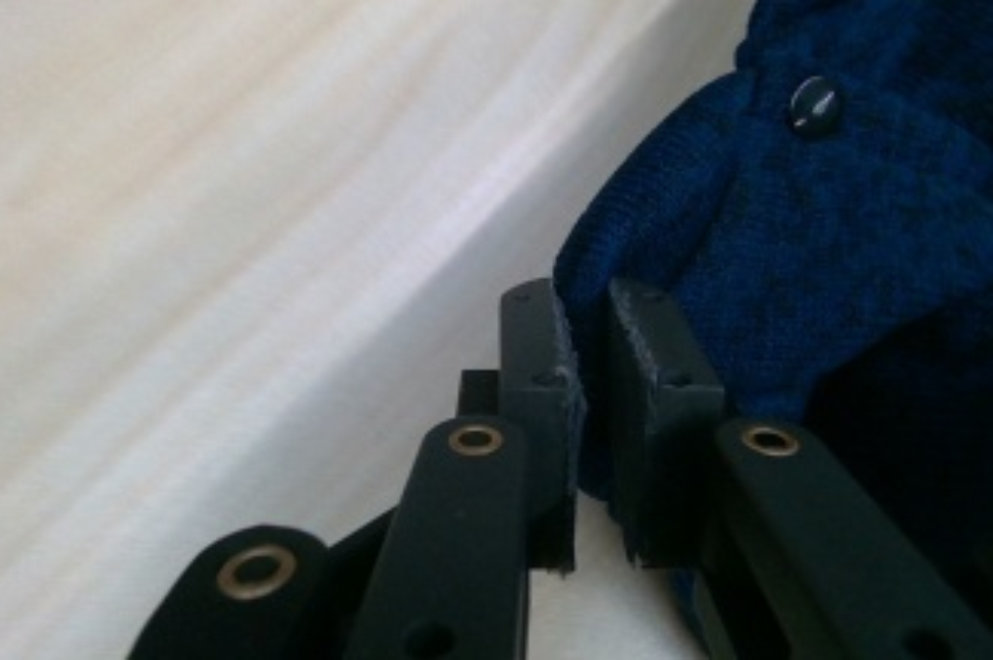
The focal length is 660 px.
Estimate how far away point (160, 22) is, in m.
0.182
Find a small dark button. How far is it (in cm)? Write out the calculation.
Location: (811, 102)
Edge pixels: (815, 77), (815, 135)
Apparent size = 135 − 77 = 58 px
True size ≈ 1.0 cm
Distance from the camera = focal length × true size / apparent size = 660 × 1.0 / 58 = 11.4 cm
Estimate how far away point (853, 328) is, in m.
0.113
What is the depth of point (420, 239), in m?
0.168
